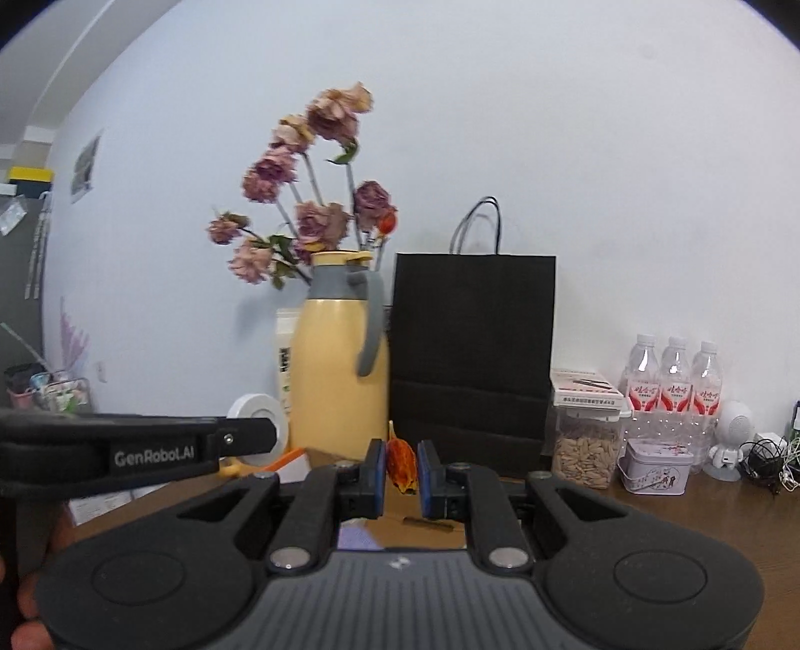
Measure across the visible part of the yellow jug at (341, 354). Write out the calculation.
True size ≈ 13.0 cm
Endpoints: (291, 354), (388, 355)
Apparent size = sqrt((388 - 291)^2 + (355 - 354)^2) = 97 px
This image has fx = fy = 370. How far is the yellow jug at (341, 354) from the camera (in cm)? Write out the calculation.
Distance = focal length * true size / apparent size = 370 * 13.0 / 97 = 49.6 cm
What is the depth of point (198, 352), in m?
0.920
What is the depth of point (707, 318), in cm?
48.4
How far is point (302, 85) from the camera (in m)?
0.704
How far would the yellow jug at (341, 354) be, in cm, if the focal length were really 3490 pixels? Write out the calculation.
Distance = focal length * true size / apparent size = 3490 * 13.0 / 97 = 467.7 cm
